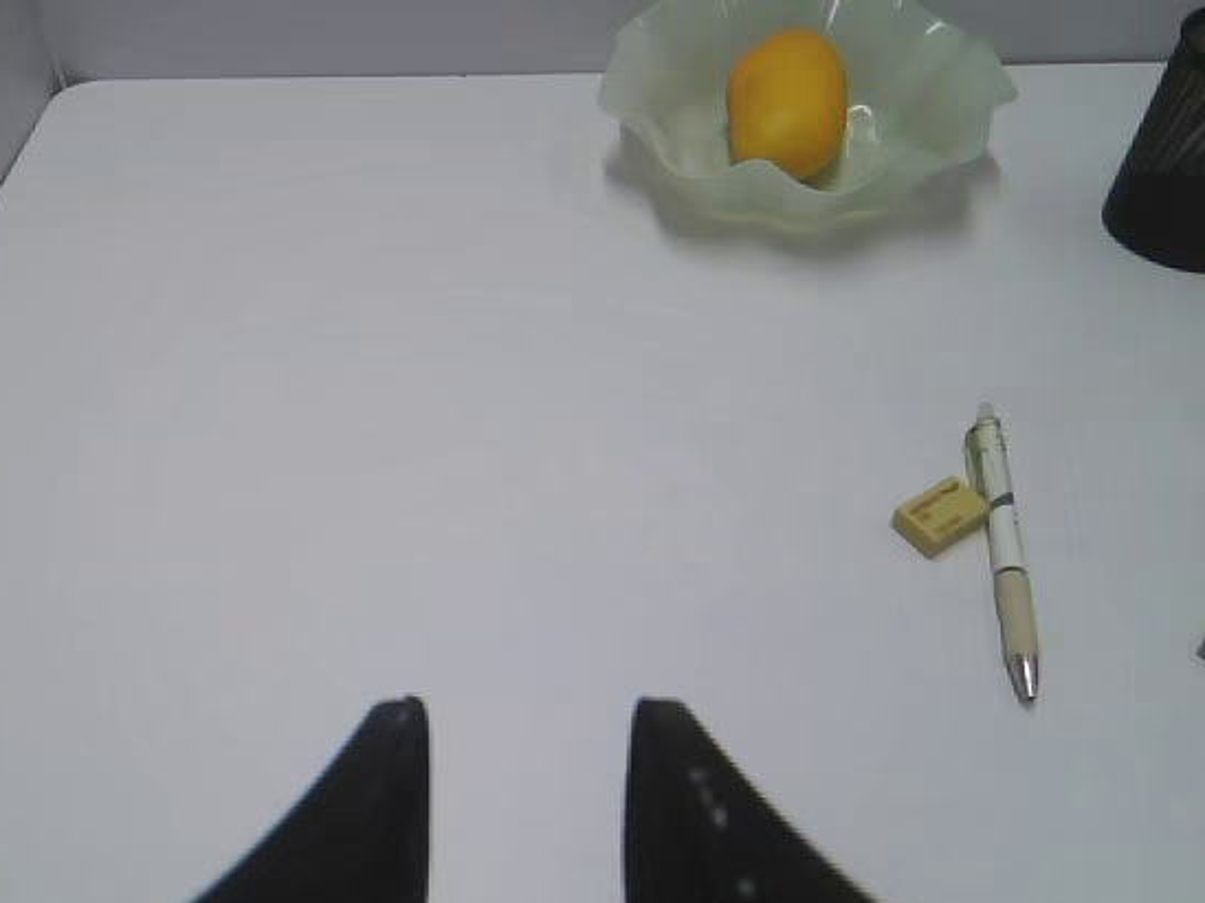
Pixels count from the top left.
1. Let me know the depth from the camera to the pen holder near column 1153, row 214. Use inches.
approx. 21.0 in
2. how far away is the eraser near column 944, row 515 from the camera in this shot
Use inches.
approx. 16.9 in
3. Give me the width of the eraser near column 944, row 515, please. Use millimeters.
approx. 23 mm
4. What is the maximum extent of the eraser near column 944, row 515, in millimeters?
approx. 34 mm
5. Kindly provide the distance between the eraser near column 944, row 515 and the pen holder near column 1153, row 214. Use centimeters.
approx. 23.0 cm
